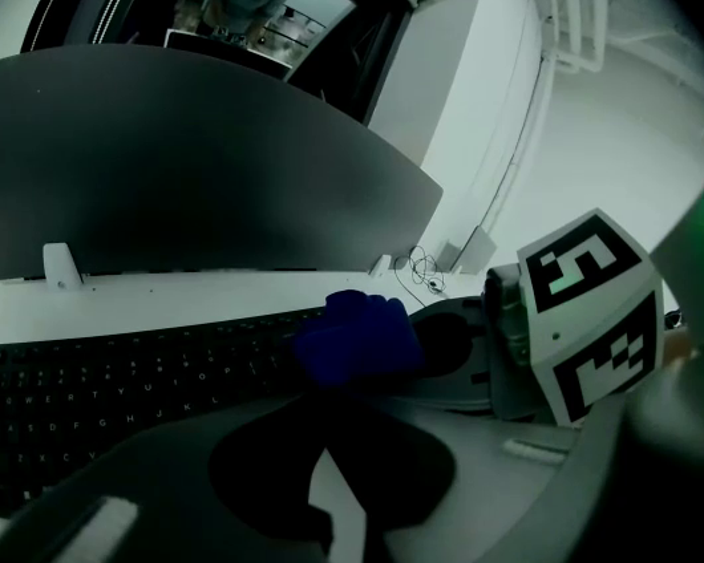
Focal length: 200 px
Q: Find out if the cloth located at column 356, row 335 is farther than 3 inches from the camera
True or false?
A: true
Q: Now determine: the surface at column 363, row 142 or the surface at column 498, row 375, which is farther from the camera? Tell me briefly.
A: The farther one is the surface at column 363, row 142.
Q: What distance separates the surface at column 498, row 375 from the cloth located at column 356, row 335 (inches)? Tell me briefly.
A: Roughly 3.3 inches.
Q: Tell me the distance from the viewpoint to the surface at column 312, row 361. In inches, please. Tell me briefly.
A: The depth is 4.7 inches.
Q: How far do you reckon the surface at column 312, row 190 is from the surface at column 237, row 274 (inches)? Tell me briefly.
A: I'd say 6.5 inches.
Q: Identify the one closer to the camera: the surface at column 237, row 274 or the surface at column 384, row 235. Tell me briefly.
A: Looks like the surface at column 237, row 274.
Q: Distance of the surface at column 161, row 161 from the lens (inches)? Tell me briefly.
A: It's about 5.0 inches away.
